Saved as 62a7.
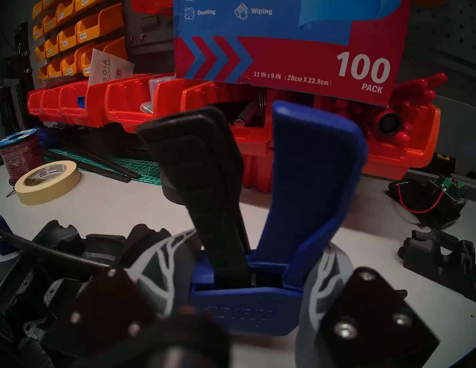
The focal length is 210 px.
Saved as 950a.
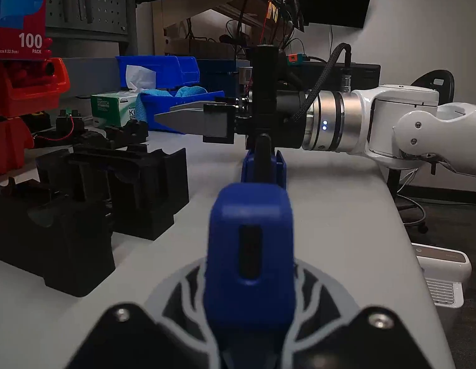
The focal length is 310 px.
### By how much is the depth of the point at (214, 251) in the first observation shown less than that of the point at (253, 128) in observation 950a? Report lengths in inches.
9.4 inches

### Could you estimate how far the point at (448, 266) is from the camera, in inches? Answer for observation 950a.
Approx. 35.5 inches

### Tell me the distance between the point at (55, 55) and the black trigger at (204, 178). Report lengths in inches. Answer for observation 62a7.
Approx. 32.0 inches

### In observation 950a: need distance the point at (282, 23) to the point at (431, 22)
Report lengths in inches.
Approx. 51.6 inches

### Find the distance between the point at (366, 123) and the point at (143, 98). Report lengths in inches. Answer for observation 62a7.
Approx. 12.4 inches

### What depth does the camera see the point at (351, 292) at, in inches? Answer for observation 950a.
Approx. 7.6 inches

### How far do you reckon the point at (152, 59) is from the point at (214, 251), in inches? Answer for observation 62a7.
Approx. 19.0 inches

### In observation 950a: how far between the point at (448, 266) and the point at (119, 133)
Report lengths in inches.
Approx. 40.4 inches

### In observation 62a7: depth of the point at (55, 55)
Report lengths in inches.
Approx. 19.7 inches

